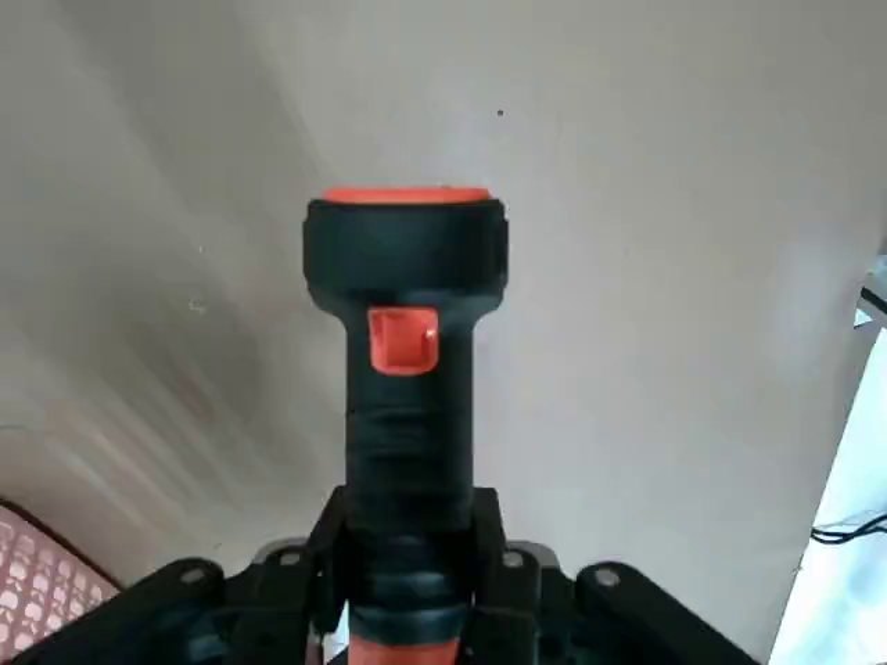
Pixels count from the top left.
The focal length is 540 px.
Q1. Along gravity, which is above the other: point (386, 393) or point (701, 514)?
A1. Of point (386, 393) and point (701, 514), point (386, 393) is higher.

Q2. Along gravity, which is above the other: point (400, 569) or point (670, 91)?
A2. The one that's higher is point (400, 569).

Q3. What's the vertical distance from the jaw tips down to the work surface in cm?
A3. To bring its tips level with the work surface, the hand must descend 21.2cm.

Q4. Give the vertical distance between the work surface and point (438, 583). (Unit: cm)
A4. Relative to the work surface, the height of point (438, 583) is 24.4cm.

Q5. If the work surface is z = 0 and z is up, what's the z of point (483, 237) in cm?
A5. Measured up from the work surface, point (483, 237) is at 20.6cm.

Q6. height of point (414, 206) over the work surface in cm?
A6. Relative to the work surface, the height of point (414, 206) is 20.4cm.

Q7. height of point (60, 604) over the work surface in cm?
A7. Measured up from the work surface, point (60, 604) is at 5.4cm.

